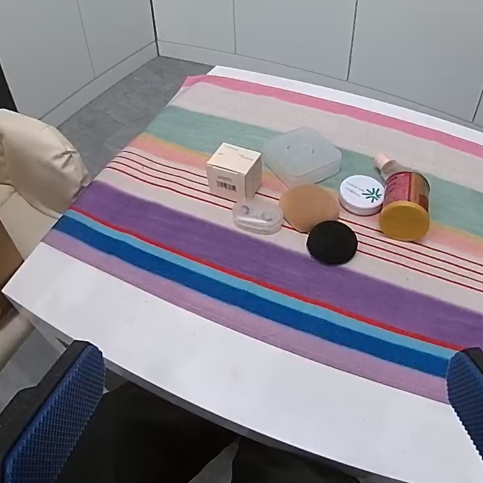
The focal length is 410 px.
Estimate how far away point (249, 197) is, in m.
0.488
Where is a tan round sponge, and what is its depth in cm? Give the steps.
Pixel: (306, 204)
Edge pixels: (284, 217), (333, 194)
Apparent span = sqrt((333 - 284)**2 + (217 - 194)**2) = 54 px
Real span ~ 6.6 cm
Distance from the camera = focal length * real span / apparent span = 410 * 6.6 / 54 = 50.1 cm
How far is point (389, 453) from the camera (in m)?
0.307
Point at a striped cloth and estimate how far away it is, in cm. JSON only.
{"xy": [388, 316], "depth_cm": 39.5}
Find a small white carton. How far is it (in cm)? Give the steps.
Pixel: (235, 170)
Edge pixels: (226, 198), (241, 147)
Apparent span = sqrt((241 - 226)**2 + (198 - 147)**2) = 53 px
Real span ~ 6.1 cm
Distance from the camera = focal length * real span / apparent span = 410 * 6.1 / 53 = 47.2 cm
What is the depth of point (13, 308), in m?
0.446
